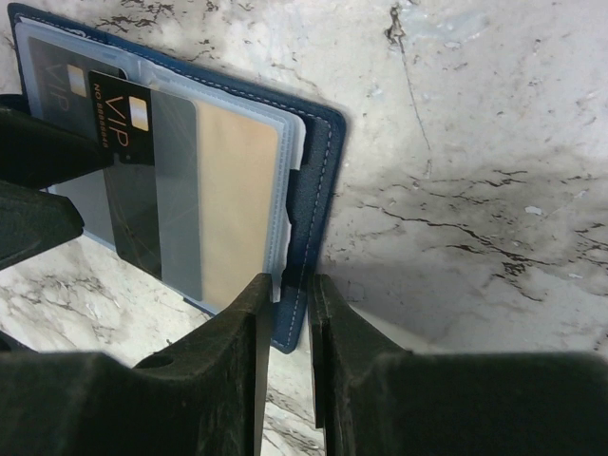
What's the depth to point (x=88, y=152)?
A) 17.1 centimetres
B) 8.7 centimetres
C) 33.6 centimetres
A) 17.1 centimetres
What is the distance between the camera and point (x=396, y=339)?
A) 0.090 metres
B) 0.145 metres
B) 0.145 metres
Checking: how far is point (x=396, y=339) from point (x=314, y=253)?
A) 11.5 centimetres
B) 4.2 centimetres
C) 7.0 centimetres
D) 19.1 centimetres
B) 4.2 centimetres
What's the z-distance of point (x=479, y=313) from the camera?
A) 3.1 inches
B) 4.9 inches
B) 4.9 inches
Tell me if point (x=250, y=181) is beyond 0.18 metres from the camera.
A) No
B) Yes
A) No
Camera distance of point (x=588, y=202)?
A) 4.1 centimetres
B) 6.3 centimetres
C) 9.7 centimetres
C) 9.7 centimetres
